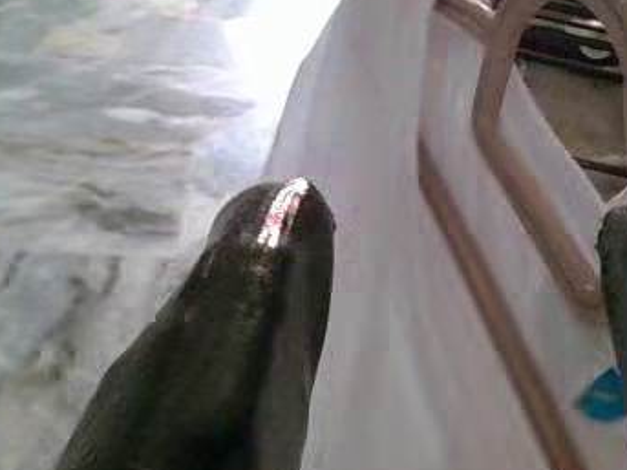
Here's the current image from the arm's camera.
Looking at the spot at pixel (492, 83) and the spot at pixel (68, 249), the one further back is the spot at pixel (68, 249).
Ranking the spot at pixel (147, 205) and the spot at pixel (66, 304) by depth, the farther comes out as the spot at pixel (147, 205).
The z-distance from the camera to the spot at pixel (192, 169) is 1.318 meters.
In camera coordinates, the spot at pixel (11, 364) has a depth of 0.994 meters.
Taking depth into account, the spot at pixel (11, 364) and the spot at pixel (147, 205) are 0.342 meters apart.
The depth of the spot at pixel (48, 322) is 1.046 meters.
